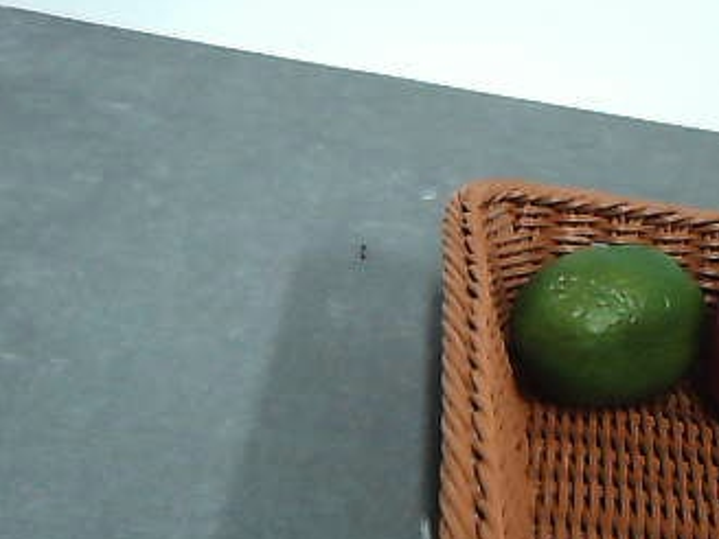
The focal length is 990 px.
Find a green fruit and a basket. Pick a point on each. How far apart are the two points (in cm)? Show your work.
Green fruit: pixel (606, 320), depth ≈ 33.7 cm
Basket: pixel (557, 494), depth ≈ 32.4 cm
Gap in the image plane ≈ 5.9 cm
Depth gap = 33.7 − 32.4 = 1.3 cm
Distance = √(gap in the image plane² + depth gap²) = √(5.9² + 1.3²) = 6.0 cm
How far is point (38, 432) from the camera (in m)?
0.324
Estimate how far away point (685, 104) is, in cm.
72.8
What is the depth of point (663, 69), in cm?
71.5
